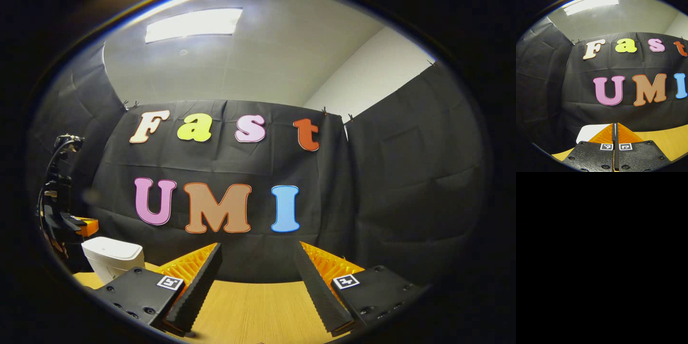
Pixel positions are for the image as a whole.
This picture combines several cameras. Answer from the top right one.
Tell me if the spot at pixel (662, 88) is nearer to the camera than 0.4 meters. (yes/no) No
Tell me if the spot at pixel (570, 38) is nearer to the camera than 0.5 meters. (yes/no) No
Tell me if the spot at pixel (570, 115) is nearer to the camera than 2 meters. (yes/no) Yes
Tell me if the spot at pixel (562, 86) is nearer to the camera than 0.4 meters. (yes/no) No
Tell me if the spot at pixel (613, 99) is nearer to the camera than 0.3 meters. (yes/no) No
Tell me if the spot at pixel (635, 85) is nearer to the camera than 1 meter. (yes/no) Yes
